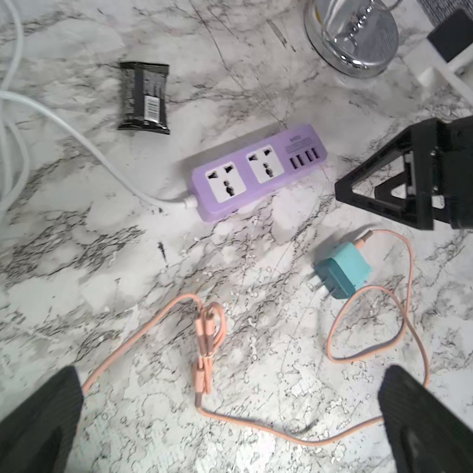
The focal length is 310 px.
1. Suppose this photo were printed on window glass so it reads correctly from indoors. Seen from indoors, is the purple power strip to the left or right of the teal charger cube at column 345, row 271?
left
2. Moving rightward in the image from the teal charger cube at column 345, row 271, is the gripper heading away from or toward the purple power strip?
away from
